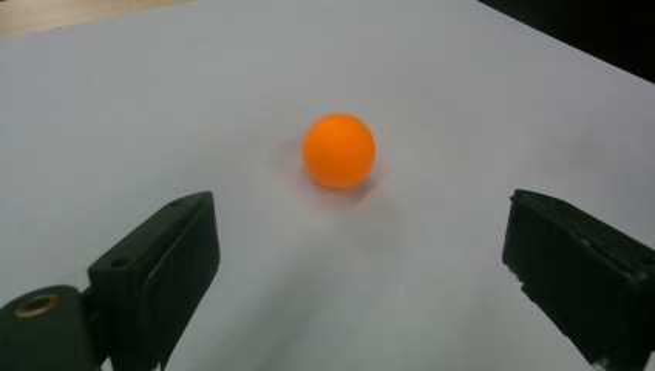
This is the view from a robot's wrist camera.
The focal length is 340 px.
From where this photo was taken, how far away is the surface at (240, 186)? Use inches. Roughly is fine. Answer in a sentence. The distance from the camera to the surface at (240, 186) is 7 in.
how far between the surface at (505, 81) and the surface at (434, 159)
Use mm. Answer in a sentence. The distance of the surface at (505, 81) from the surface at (434, 159) is about 140 mm.
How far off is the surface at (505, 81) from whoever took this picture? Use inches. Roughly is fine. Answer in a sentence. Relative to the camera, the surface at (505, 81) sits at a depth of 12 in.
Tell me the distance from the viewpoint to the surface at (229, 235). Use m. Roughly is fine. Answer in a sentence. From the viewpoint of this photo, the surface at (229, 235) is 0.16 m away.
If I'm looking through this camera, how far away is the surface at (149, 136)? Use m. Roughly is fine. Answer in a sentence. The estimated depth of the surface at (149, 136) from the camera is 0.19 m.
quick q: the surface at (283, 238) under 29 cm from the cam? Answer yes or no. Yes.
